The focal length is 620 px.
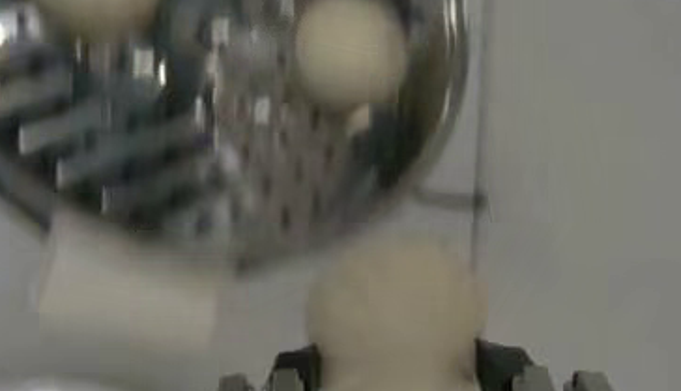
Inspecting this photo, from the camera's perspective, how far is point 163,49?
372 millimetres

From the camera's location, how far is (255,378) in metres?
0.50

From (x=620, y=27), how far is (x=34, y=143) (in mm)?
466

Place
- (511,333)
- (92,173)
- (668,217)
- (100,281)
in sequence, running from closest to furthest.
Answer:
(100,281), (92,173), (668,217), (511,333)

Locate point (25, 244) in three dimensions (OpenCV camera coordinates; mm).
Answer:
(-226, 35, 453)

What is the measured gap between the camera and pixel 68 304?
280mm

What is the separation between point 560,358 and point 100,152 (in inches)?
15.34

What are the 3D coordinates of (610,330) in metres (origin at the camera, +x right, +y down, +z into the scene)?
(0.210, 0.105, 0.464)

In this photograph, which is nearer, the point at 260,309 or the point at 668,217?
the point at 668,217

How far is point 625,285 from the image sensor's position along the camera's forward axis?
464 mm

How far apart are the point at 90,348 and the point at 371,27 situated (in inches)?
12.00

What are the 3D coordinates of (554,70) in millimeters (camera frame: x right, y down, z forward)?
(209, -122, 595)

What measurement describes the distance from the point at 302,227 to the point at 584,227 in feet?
0.86

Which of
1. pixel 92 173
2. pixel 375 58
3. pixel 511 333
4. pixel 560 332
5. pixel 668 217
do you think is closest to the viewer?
pixel 92 173

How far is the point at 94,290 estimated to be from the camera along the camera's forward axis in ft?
0.93

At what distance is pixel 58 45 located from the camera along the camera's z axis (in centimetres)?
34.5

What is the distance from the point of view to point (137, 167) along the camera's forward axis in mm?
353

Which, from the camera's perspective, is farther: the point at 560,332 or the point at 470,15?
the point at 470,15

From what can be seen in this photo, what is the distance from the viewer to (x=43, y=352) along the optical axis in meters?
0.44

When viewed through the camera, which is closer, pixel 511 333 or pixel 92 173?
pixel 92 173

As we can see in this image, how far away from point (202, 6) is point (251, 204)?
0.411 ft

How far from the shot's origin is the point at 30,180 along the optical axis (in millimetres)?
318

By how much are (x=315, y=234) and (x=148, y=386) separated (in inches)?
8.97
